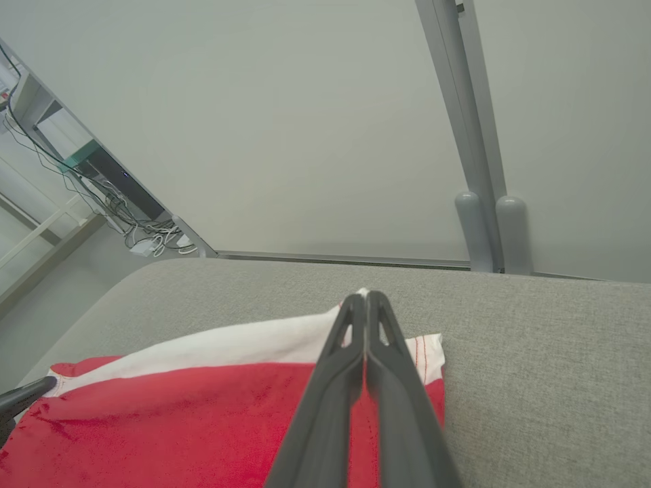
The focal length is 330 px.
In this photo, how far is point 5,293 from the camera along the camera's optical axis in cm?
221.3

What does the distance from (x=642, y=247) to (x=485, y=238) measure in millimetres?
206

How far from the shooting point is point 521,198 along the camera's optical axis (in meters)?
0.454

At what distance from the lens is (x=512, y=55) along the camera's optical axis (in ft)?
1.109

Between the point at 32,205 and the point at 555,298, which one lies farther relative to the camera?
the point at 32,205

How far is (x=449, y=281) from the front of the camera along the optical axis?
247mm

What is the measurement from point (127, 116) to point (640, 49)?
90.9 cm

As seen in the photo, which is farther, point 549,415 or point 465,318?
point 465,318

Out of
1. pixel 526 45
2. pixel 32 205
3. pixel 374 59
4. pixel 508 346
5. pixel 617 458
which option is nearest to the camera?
pixel 617 458

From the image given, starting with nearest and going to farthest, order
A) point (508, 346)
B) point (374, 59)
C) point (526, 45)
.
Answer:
point (508, 346) → point (526, 45) → point (374, 59)

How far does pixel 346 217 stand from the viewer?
70.2cm

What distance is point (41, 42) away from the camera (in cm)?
76.5

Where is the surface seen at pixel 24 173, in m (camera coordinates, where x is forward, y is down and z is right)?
(2.296, -0.448, -1.934)

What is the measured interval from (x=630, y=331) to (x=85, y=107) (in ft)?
3.545

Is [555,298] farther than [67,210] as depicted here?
No

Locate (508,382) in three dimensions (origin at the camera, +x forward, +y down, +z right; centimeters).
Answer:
(16.4, 7.4, 9.8)

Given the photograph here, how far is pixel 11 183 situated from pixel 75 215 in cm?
38.1

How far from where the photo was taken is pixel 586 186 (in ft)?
1.285

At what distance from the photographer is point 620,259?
42.6cm

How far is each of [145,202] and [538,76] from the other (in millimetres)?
1973

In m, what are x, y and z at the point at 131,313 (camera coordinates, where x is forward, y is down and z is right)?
(0.468, 0.095, -0.262)

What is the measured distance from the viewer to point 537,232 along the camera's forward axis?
18.66 inches

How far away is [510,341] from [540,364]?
2.2 cm
